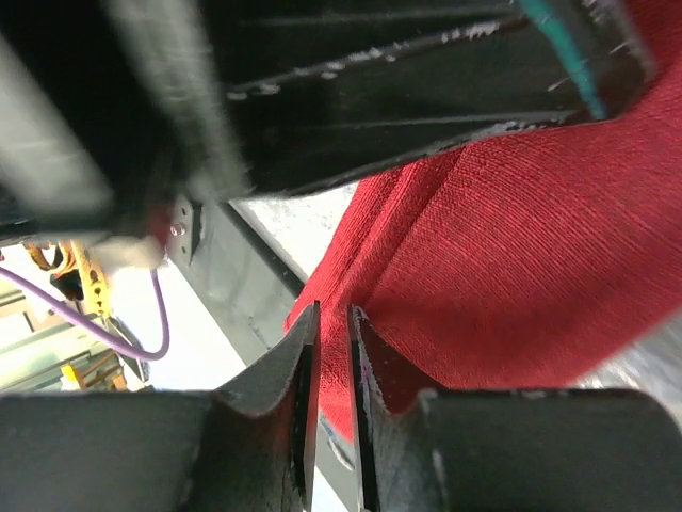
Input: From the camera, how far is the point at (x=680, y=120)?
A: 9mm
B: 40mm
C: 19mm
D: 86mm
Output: D
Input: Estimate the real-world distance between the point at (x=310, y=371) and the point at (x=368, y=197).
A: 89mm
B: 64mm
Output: B
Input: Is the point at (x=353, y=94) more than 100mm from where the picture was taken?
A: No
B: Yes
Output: A
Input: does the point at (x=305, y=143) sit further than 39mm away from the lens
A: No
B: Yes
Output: B
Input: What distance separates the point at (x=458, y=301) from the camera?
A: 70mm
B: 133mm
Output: B
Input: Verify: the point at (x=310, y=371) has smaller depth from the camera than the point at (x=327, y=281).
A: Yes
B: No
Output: A
